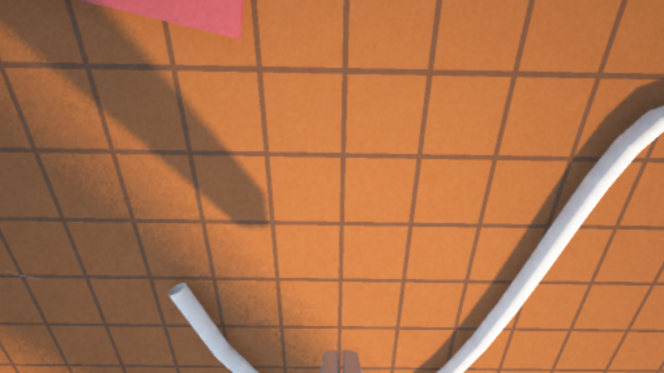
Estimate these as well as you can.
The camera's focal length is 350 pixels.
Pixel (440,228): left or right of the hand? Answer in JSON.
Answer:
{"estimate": "right"}
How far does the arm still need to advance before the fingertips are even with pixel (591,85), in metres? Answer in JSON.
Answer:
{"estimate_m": 0.026}
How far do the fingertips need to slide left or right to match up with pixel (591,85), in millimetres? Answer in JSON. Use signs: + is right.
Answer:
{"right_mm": 62}
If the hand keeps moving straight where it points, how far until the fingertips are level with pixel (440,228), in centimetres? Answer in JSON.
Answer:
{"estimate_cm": 2.8}
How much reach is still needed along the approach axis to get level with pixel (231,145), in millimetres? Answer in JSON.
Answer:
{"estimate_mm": 27}
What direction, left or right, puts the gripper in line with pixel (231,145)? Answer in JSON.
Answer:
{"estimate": "left"}
